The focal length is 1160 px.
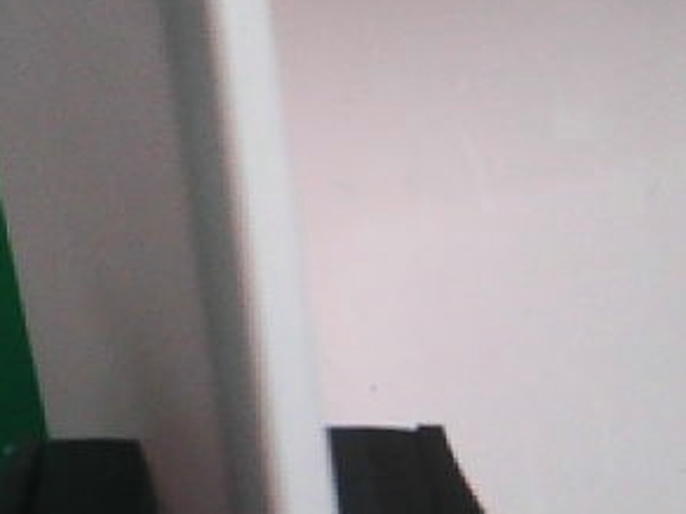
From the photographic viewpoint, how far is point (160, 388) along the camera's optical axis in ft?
0.36

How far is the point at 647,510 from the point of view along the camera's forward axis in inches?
9.03

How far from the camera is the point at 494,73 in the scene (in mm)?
232

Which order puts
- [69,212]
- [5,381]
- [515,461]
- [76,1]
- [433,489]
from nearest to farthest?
[433,489]
[76,1]
[69,212]
[515,461]
[5,381]

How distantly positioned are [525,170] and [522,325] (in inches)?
1.21

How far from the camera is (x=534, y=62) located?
23.5 cm

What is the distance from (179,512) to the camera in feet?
0.34

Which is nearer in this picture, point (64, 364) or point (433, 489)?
point (433, 489)

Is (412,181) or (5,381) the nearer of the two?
(412,181)

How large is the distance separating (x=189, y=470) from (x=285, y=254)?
2.4 cm

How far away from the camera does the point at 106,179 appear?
0.12 m

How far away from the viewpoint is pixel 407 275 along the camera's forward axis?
0.740 feet

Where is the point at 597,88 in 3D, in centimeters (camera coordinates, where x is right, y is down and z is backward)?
(5.1, -3.4, -24.1)

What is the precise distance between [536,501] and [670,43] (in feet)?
0.33

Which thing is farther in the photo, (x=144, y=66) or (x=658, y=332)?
(x=658, y=332)

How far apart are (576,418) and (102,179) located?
0.428 feet

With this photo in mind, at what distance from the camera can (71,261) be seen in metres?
0.14

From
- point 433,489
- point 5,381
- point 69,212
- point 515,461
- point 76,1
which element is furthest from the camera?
point 5,381

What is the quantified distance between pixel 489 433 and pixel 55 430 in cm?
9.2

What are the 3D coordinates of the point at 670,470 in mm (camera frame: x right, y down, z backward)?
(62, 41, -232)

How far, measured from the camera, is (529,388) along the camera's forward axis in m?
0.23

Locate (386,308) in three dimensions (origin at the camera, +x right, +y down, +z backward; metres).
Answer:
(0.008, 0.010, -0.225)

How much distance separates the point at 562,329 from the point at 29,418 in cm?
25.7
